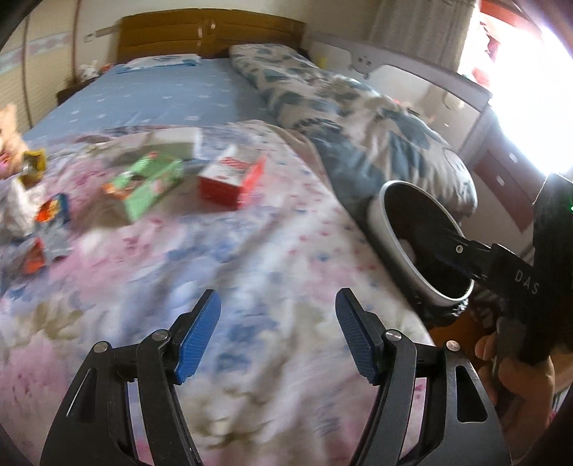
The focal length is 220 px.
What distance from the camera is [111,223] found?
183mm

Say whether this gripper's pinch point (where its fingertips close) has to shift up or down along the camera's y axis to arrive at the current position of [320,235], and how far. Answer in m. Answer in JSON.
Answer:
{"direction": "up", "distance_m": 0.034}

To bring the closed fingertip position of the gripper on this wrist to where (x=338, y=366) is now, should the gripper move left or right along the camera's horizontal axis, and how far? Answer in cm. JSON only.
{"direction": "right", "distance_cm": 4.8}

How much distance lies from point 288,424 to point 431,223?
1.214 feet

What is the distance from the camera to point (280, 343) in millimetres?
149

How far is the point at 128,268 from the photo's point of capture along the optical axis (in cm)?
15.9

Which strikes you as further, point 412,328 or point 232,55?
point 232,55

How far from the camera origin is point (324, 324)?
0.537 ft

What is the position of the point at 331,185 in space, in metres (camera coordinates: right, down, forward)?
(0.089, -0.079, 0.338)

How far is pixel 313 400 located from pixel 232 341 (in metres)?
0.07

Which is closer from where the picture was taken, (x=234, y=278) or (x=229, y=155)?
(x=234, y=278)

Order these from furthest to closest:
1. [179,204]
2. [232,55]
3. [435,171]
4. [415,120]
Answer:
1. [232,55]
2. [415,120]
3. [435,171]
4. [179,204]

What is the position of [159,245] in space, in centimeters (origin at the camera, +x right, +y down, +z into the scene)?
(-10.6, 0.9, 18.1)

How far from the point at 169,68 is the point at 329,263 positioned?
170.7 centimetres

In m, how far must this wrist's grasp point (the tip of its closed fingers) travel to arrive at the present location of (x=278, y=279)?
0.05

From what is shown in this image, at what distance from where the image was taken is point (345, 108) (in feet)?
1.70

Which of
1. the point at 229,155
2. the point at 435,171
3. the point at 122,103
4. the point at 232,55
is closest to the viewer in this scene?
the point at 229,155

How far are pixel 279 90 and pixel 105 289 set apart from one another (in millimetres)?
772

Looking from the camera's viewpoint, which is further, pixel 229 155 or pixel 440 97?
pixel 440 97

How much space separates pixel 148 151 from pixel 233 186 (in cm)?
14.9

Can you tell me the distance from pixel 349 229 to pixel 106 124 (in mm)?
746

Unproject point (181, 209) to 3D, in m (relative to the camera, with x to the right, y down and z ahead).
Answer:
(-0.097, -0.027, 0.214)

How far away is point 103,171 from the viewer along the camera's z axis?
23.0 cm

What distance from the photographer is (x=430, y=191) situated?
38.1 cm

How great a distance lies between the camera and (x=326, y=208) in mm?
257

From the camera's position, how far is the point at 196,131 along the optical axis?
0.27 metres

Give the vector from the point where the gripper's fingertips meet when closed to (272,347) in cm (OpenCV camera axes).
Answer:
(-0.2, 4.7, 1.5)
